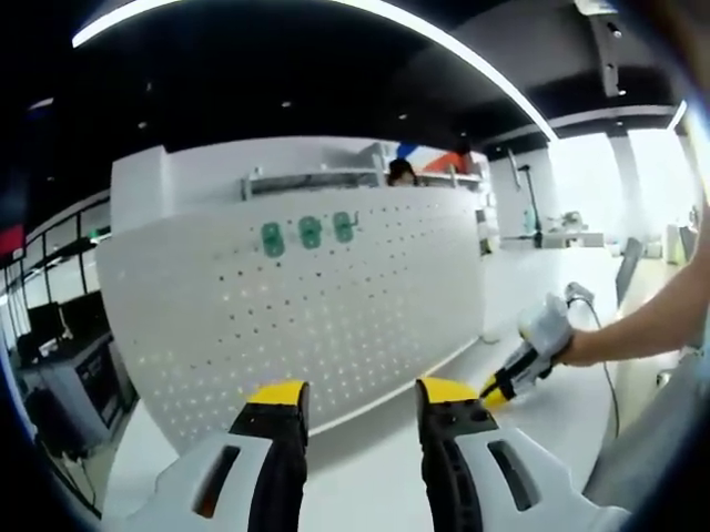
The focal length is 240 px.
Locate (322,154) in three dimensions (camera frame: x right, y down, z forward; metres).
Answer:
(-0.484, -1.543, 2.842)

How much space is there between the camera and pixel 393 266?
38.4cm

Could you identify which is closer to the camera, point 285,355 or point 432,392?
point 432,392

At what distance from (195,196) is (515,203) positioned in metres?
5.34

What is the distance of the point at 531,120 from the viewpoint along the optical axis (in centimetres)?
288.7

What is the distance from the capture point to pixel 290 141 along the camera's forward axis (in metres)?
2.60

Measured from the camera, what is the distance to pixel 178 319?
9.03 inches

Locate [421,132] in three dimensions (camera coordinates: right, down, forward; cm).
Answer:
(100.1, -222.4, 323.3)

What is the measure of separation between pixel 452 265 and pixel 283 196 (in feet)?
1.14

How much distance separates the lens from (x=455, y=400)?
0.248 feet

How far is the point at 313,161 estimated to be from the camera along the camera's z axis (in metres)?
2.79

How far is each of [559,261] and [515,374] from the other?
4.003 feet

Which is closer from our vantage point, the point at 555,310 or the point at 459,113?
the point at 555,310

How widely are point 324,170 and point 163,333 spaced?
2.44m

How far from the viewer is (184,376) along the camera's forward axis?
229mm

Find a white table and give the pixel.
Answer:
(366, 488)

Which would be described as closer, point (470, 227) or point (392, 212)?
point (392, 212)

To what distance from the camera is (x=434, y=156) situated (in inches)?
153.35
